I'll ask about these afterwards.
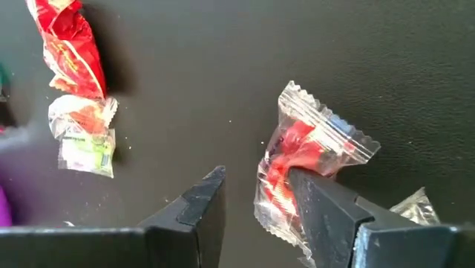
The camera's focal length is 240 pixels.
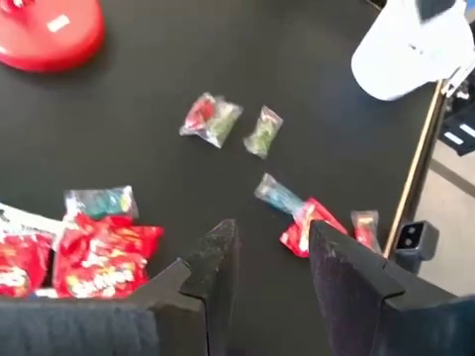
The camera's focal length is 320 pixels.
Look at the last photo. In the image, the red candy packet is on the left.
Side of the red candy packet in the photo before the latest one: left.
